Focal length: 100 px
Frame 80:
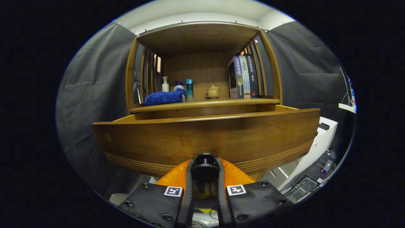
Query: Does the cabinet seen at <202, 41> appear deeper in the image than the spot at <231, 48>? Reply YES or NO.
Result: NO.
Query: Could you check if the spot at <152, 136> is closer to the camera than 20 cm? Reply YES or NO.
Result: YES.
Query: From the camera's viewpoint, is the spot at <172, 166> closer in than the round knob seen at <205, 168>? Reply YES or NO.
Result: NO.
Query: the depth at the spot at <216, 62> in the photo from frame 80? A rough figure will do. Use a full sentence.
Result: The distance from the camera to the spot at <216, 62> in the photo from frame 80 comes out to 63 cm.
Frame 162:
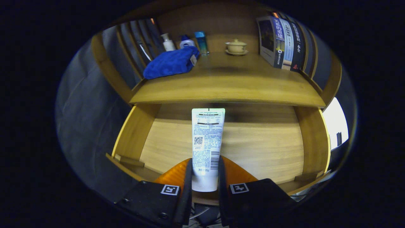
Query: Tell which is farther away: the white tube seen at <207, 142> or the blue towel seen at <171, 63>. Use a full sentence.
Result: Of the white tube seen at <207, 142> and the blue towel seen at <171, 63>, the more distant from the viewpoint is the blue towel.
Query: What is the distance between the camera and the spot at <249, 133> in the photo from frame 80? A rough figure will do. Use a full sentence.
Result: The spot at <249, 133> in the photo from frame 80 appears at a camera distance of 13 cm.
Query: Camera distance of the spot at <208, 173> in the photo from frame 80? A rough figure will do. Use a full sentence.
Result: The depth of the spot at <208, 173> in the photo from frame 80 is 9 cm.
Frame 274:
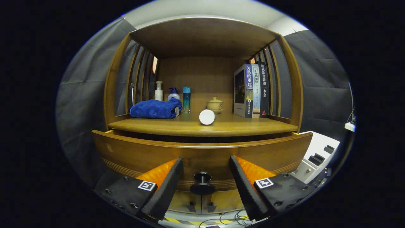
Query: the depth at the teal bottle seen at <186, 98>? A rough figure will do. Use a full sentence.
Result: The camera is separated from the teal bottle seen at <186, 98> by 52 cm.
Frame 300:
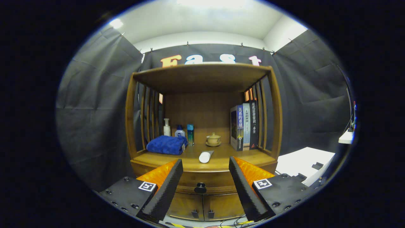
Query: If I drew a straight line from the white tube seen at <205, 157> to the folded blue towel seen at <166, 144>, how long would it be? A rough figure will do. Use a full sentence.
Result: The white tube seen at <205, 157> and the folded blue towel seen at <166, 144> sit about 19 cm from each other.
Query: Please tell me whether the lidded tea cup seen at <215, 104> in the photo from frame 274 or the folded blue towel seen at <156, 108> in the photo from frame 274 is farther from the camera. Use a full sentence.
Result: In terms of distance to the camera, between the lidded tea cup seen at <215, 104> in the photo from frame 274 and the folded blue towel seen at <156, 108> in the photo from frame 274 the larger belongs to the lidded tea cup.
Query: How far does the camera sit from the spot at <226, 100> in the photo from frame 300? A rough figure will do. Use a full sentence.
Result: Measured from the camera, the spot at <226, 100> in the photo from frame 300 is 65 cm away.
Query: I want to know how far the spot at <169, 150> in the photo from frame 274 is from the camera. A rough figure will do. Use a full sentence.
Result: The spot at <169, 150> in the photo from frame 274 is at a depth of 14 cm.
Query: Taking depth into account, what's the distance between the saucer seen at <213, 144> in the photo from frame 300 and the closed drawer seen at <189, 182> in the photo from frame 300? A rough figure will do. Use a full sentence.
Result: Measured point to point, the saucer seen at <213, 144> in the photo from frame 300 and the closed drawer seen at <189, 182> in the photo from frame 300 are 31 cm apart.
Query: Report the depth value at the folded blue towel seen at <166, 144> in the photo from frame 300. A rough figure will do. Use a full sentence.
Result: The depth of the folded blue towel seen at <166, 144> in the photo from frame 300 is 42 cm.
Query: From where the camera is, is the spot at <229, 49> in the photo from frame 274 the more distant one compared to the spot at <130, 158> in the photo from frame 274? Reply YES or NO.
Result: YES.
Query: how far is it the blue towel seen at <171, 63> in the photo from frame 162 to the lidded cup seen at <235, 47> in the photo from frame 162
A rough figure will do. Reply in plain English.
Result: Straight-line distance, the blue towel seen at <171, 63> in the photo from frame 162 to the lidded cup seen at <235, 47> in the photo from frame 162: 25 cm.
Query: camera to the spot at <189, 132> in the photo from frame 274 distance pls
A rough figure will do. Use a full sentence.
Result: Measured from the camera, the spot at <189, 132> in the photo from frame 274 is 19 cm away.
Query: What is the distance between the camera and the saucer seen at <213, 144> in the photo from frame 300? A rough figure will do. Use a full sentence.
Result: The distance from the camera to the saucer seen at <213, 144> in the photo from frame 300 comes out to 55 cm.
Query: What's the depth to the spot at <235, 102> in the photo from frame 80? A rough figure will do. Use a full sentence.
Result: From the lens, the spot at <235, 102> in the photo from frame 80 is about 29 cm away.
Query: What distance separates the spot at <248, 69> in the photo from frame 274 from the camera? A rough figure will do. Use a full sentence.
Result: The z-distance from the camera to the spot at <248, 69> in the photo from frame 274 is 33 cm.
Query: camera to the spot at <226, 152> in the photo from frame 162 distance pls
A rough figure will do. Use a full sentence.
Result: The distance between the lens and the spot at <226, 152> in the photo from frame 162 is 21 cm.
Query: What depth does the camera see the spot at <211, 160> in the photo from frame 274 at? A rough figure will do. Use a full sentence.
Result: The range from the camera to the spot at <211, 160> in the photo from frame 274 is 14 cm.
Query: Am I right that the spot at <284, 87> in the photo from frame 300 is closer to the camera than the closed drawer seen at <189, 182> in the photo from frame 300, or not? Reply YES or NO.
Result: NO.
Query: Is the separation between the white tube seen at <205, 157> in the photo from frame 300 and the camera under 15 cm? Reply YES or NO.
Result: NO.
